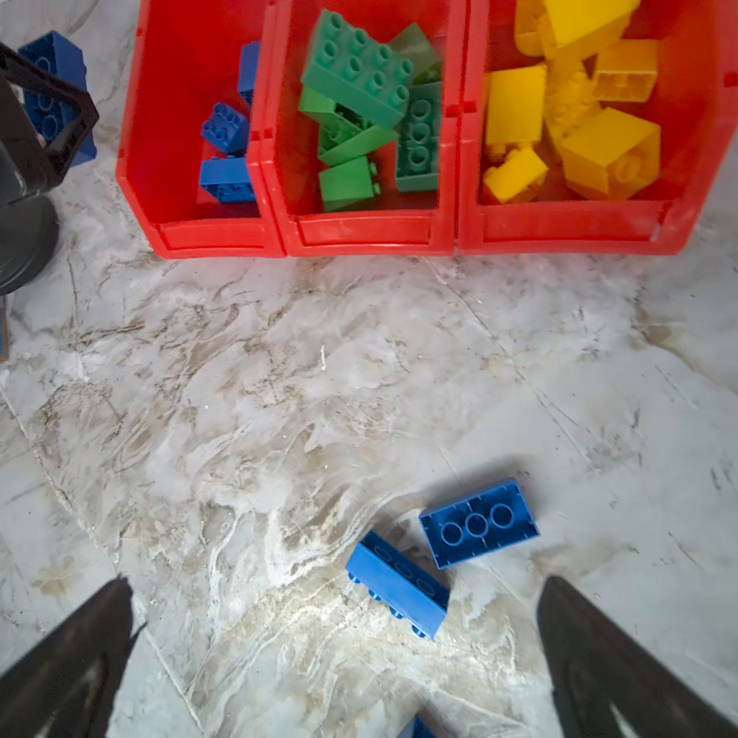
Q: To keep the blue lego at (486, 521) from colliding with the green brick at (355, 70), which sideways direction in the image should it not be moved, right or left?
A: Left
Q: If the camera image is displayed rotated a half-turn, which side, left or right, would the blue lego at (486, 521) be on relative to the green brick at (355, 70)?
A: Left
Q: Should the operator aim the camera further right or left to push the blue brick at (224, 180) out of the frame sooner?
A: Right
